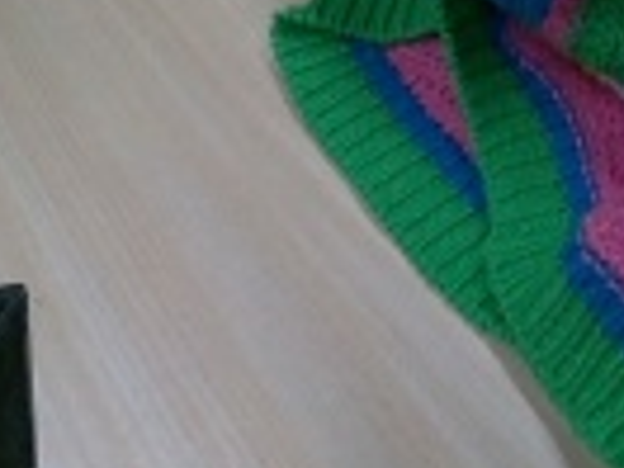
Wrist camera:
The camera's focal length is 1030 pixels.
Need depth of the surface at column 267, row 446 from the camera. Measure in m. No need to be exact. 0.20 m or so.
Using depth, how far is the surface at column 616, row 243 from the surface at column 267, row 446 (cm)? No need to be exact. My estimate is 8 cm.
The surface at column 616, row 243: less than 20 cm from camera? yes
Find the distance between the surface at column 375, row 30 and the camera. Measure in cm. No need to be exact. It's 23 cm away.
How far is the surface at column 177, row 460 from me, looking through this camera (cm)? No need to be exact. Somewhere near 20 cm.
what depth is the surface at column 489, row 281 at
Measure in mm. The camera is 194 mm from the surface at column 489, row 281.
